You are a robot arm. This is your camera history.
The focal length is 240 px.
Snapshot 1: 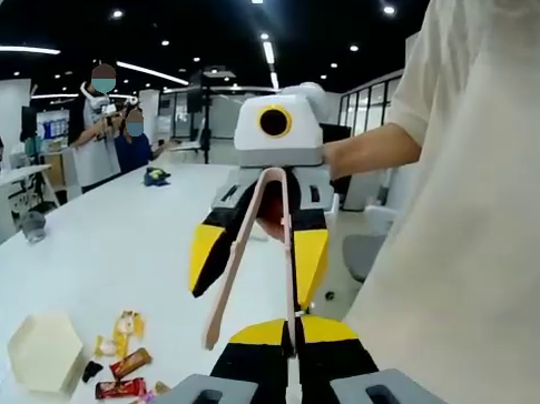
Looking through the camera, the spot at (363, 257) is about 119.5 cm away.
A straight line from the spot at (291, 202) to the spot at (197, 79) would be 247.7 cm long.
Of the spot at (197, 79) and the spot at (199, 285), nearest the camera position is the spot at (199, 285).
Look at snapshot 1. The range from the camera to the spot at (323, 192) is 17.2 cm.
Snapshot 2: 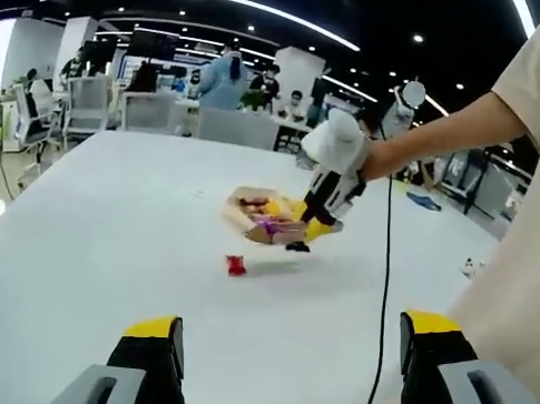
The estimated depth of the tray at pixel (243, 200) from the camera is 56.2 cm.
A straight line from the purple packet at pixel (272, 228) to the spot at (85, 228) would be 33.9 cm long.
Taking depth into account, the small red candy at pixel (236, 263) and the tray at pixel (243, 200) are 22.1 cm apart.
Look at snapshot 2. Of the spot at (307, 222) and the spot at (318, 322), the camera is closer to the spot at (318, 322).
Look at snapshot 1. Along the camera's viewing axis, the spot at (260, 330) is 8.8 cm out.
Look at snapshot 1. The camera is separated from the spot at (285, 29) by 322.8 cm.
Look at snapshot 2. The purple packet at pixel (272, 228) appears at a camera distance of 34.6 cm.
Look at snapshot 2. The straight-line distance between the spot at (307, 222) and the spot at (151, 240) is 27.0 cm.
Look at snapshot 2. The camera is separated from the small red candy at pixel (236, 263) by 36.7 cm.
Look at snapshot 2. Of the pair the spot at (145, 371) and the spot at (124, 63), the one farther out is the spot at (124, 63).
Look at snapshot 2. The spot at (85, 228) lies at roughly 33.1 cm from the camera.
